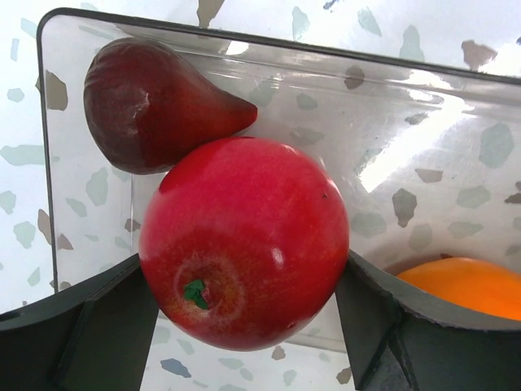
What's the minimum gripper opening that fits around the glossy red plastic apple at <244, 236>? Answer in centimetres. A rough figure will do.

approx. 7 centimetres

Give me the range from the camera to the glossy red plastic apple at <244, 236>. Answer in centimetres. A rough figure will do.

approx. 9 centimetres

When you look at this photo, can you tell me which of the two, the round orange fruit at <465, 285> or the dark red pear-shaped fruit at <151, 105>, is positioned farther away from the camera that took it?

the round orange fruit

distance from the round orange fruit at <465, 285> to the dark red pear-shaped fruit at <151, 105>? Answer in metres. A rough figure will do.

approx. 0.14 metres

